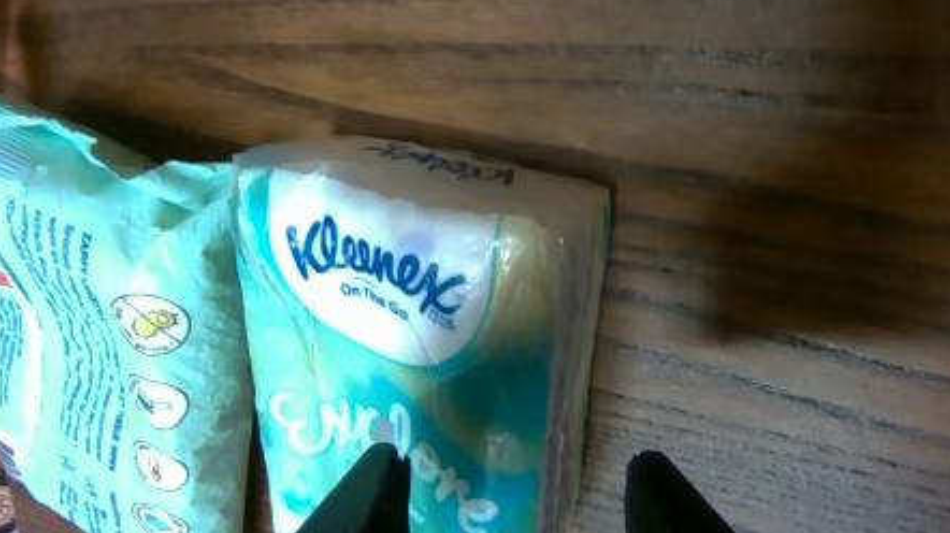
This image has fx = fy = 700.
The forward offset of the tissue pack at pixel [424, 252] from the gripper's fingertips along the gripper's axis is 8 mm.
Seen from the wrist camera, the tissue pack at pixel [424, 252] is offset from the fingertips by 15 mm to the left.
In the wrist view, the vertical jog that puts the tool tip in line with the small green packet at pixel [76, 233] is 25 mm up.
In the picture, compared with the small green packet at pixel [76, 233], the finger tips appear lower.
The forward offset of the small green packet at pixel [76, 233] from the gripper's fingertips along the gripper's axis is 27 mm.
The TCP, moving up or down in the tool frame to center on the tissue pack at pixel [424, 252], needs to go 31 mm up.
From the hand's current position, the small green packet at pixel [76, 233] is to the left.
